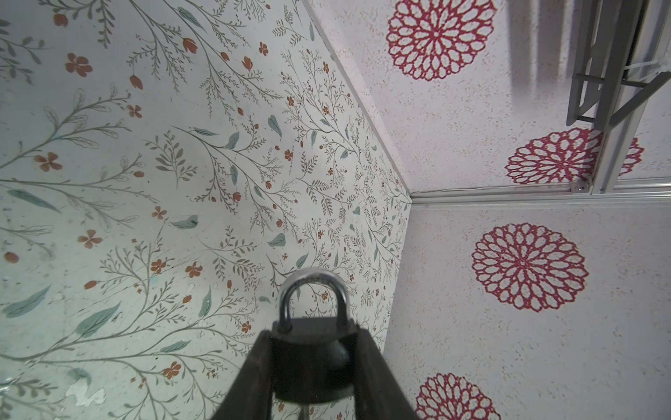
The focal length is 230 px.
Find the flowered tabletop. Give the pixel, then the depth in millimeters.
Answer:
(108, 182), 210 millimeters

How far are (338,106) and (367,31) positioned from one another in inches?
5.66

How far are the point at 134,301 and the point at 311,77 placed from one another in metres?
0.390

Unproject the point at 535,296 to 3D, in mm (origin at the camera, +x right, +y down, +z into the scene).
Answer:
(499, 187, 529)

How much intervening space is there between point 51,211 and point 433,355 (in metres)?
0.730

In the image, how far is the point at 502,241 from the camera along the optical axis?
0.618 m

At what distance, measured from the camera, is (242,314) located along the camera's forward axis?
30.6cm

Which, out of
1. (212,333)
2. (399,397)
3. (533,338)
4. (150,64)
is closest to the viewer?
(399,397)

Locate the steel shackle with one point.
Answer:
[314, 291]

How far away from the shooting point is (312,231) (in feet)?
1.341

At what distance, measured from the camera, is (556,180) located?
577mm

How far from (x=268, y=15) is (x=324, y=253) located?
36.5cm

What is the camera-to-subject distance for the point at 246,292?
12.29 inches

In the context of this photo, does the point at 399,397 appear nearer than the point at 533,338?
Yes

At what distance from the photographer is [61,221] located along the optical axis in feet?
0.615

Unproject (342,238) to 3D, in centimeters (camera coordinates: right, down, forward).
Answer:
(5.3, 5.7, 47.6)

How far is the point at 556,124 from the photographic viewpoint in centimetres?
47.2

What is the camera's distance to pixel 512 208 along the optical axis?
64.1cm

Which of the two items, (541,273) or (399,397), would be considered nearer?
(399,397)

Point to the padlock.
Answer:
(308, 363)
